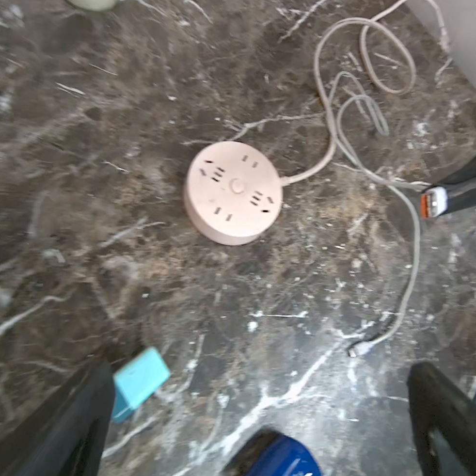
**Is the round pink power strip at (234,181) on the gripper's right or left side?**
left

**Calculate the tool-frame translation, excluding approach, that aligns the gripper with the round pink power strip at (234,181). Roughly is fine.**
left: 2 centimeters, then down: 5 centimeters

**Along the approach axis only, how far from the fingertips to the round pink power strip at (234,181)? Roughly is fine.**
roughly 24 centimeters

